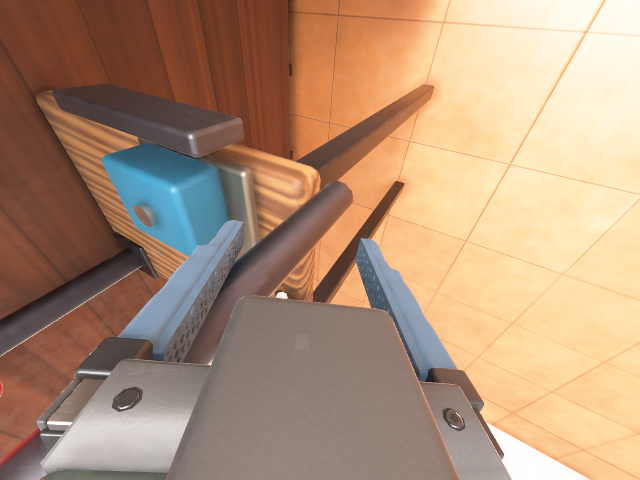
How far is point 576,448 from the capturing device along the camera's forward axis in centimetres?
136.5

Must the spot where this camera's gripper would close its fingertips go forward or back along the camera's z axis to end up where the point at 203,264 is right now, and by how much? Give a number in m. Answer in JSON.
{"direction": "back", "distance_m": 0.059}

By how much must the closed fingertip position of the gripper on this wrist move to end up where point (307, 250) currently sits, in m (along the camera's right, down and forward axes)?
(0.003, 0.006, 0.008)

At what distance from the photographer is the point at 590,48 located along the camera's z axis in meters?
0.61

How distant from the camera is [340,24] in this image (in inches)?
33.01

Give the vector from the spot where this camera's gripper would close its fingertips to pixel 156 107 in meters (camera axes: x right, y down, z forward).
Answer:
(-0.133, -0.118, 0.057)

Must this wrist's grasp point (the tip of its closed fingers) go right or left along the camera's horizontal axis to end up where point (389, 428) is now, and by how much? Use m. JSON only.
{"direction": "right", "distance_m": 0.020}

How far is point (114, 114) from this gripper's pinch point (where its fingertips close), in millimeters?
200

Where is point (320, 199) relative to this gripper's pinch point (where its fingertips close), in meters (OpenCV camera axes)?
(0.012, -0.033, 0.034)

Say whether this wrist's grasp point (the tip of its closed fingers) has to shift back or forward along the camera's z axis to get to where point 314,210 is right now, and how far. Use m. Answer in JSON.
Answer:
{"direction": "forward", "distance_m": 0.022}

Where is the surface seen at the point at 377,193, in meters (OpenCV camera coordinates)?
(0.252, -0.203, 1.113)

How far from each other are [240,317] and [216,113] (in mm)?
231

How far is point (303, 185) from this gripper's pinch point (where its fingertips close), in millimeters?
110

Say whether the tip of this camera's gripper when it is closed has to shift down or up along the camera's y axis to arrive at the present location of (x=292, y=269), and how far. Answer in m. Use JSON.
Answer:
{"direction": "down", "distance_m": 0.018}

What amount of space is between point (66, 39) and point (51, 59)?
45mm

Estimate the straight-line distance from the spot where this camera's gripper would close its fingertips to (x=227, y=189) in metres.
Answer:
0.16

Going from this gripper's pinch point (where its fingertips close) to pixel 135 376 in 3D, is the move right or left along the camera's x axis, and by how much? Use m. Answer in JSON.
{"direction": "left", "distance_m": 0.027}

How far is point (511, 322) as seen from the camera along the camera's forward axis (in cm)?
113.7

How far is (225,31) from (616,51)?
0.97 m

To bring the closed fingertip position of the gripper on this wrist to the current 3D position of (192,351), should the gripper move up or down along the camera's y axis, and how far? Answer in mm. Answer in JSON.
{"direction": "down", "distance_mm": 47}
